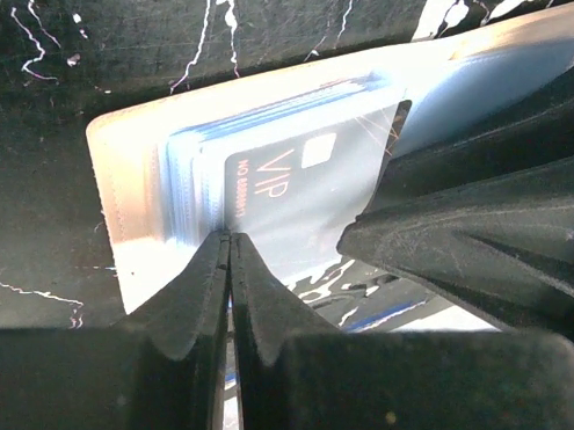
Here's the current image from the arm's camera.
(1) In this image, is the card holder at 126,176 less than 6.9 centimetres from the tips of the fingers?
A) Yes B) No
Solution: A
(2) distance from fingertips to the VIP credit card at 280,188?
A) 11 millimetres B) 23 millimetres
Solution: B
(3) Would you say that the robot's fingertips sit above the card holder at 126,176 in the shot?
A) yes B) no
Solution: B
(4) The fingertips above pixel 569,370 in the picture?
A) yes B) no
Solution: A
